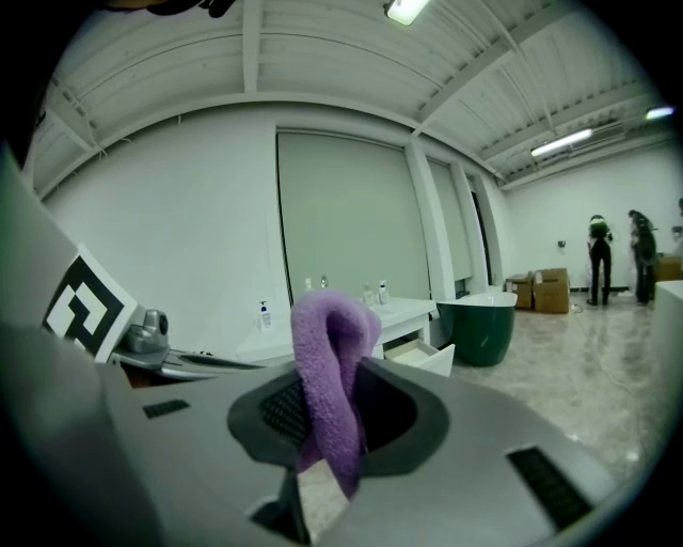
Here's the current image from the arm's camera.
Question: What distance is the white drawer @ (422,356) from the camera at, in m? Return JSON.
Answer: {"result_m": 0.794}

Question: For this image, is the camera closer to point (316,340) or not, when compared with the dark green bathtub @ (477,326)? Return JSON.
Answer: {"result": true}

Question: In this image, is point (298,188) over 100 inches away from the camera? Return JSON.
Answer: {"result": false}

